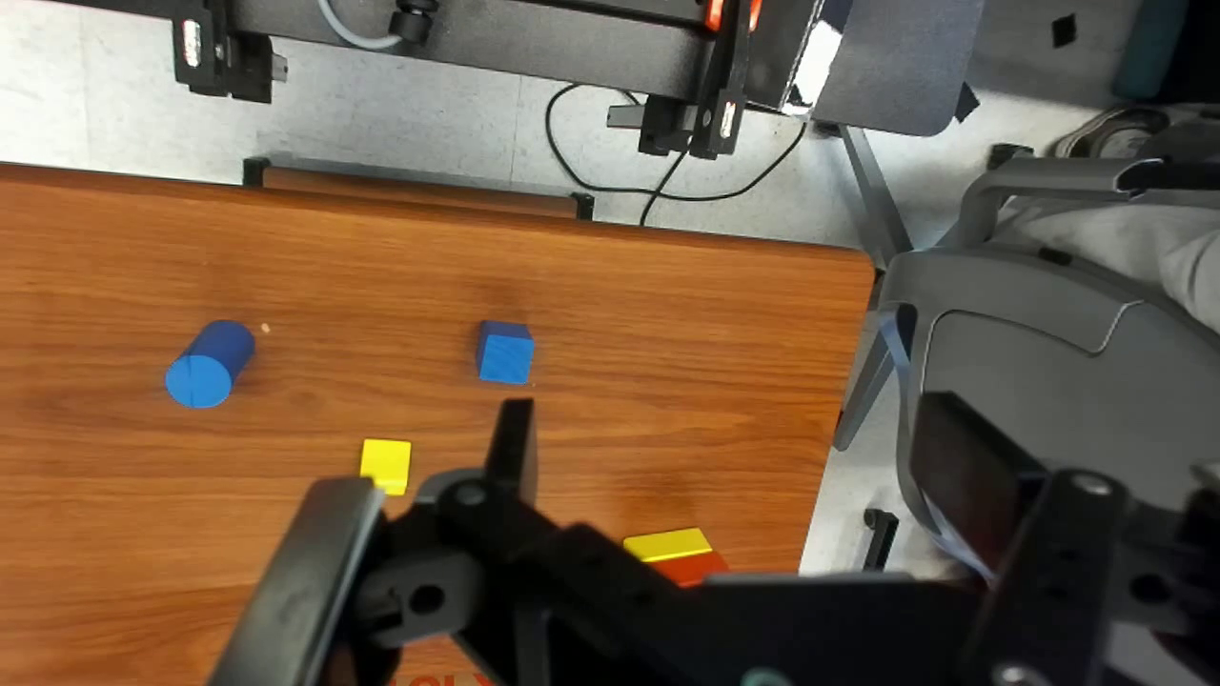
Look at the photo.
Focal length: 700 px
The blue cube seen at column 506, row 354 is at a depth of 42.5cm.
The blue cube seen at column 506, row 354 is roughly 3.3cm across.
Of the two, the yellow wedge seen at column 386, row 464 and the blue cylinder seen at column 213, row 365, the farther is the yellow wedge.
